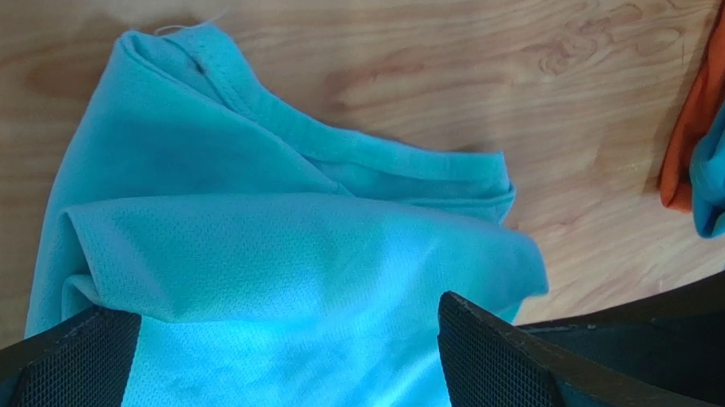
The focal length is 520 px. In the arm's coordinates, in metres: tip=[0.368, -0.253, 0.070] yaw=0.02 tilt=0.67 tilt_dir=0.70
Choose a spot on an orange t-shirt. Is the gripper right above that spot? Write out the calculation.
Orange t-shirt: pixel (719, 75)
Going straight down, the gripper lands at: (276, 291)
Gap right in the image ≈ 0.355 m
Gap up in the image ≈ 0.026 m
Image right, in the arm's axes = (cos(yaw), sin(yaw)) = (cos(0.02), sin(0.02)) = (1.000, 0.020)
Image up, in the arm's axes = (-sin(yaw), cos(yaw)) = (-0.020, 1.000)
Move = gap right × image right + gap up × image up = 0.355 × (1.000, 0.020) + 0.026 × (-0.020, 1.000) = (0.354, 0.033) m
Goal = tip + move = (0.368, -0.253) + (0.354, 0.033) = (0.722, -0.220) m
Length of the move = √(0.354² + 0.033²) = 0.356 m
Lined up (within 0.02 m)? 0.356 ≥ 0.02, so no
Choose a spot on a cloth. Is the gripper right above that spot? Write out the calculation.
Cloth: pixel (275, 243)
Going straight down, the gripper lands at: (276, 291)
Gap right in the image ≈ 0.002 m
Gap up in the image ≈ 0.013 m
Image right, in the arm's axes = (cos(yaw), sin(yaw)) = (cos(0.02), sin(0.02)) = (1.000, 0.020)
Image up, in the arm's axes = (-sin(yaw), cos(yaw)) = (-0.020, 1.000)
Move = gap right × image right + gap up × image up = 0.002 × (1.000, 0.020) + 0.013 × (-0.020, 1.000) = (0.002, 0.013) m
Goal = tip + move = (0.368, -0.253) + (0.002, 0.013) = (0.370, -0.240) m
Length of the move = √(0.002² + 0.013²) = 0.013 m
Lined up (within 0.02 m)? 0.013 < 0.02, so yes
